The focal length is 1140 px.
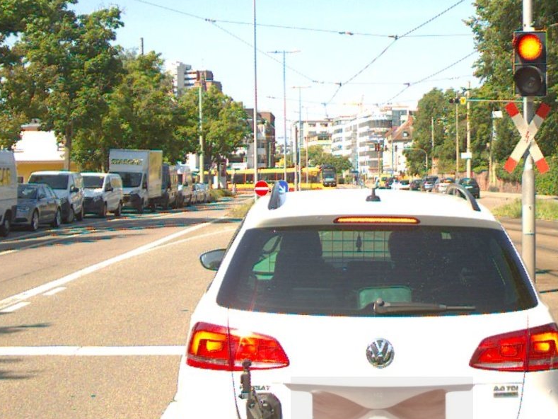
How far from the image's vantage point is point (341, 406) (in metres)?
4.58

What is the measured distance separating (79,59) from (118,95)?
7923 mm

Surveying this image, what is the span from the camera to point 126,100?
66.1 m

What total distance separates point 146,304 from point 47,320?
5.69ft

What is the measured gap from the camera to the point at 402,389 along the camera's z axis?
4.36 meters

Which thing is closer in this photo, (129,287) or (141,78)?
(129,287)

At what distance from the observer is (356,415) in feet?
14.2

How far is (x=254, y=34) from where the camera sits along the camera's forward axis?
48860 millimetres

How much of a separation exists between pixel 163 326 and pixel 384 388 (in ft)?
25.7

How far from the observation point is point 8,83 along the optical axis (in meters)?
46.4

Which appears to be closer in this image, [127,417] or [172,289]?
[127,417]

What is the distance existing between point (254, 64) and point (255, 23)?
1674mm

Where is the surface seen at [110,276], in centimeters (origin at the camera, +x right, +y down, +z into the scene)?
(-264, 100, 1823)

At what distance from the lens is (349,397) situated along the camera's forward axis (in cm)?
450

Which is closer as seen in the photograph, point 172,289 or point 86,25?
point 172,289

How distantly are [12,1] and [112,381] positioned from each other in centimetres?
2590

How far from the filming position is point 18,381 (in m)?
8.79

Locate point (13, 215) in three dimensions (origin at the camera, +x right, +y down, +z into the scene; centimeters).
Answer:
(-803, 17, 3535)

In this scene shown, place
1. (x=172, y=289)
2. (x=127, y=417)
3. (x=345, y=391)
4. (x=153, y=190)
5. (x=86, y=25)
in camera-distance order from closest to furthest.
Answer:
(x=345, y=391), (x=127, y=417), (x=172, y=289), (x=86, y=25), (x=153, y=190)

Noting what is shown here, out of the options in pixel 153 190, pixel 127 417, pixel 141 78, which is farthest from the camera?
pixel 141 78

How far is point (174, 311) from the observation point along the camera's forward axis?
1320 centimetres

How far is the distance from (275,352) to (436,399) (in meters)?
0.66

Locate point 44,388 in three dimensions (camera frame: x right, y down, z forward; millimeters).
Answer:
(-1706, 1244, 8527)
